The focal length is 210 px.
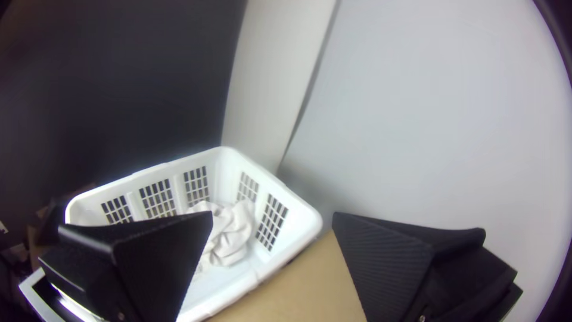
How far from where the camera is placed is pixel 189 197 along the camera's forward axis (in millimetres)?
633

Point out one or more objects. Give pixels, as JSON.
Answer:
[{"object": "white cloth", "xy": [230, 232]}]

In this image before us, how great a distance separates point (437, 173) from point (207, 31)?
1.162 m

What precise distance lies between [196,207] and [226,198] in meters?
0.116

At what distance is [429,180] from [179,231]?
2.200 ft

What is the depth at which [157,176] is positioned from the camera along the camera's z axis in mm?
526

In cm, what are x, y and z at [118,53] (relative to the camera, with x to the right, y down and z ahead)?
(-66.1, -48.2, 60.1)

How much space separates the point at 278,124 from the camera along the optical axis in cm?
95.8

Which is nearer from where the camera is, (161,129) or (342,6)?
(342,6)

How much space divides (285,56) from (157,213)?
0.803 metres

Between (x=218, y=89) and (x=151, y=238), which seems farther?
(x=218, y=89)

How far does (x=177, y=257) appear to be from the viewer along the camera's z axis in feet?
0.228

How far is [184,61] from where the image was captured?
879 mm

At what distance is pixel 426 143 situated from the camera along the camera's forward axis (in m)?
0.482

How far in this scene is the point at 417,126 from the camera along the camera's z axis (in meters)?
0.493

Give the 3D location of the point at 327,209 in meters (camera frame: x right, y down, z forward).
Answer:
(0.241, 0.188, 0.849)

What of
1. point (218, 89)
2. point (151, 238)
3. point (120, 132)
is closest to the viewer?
point (151, 238)

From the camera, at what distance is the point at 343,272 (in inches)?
15.66
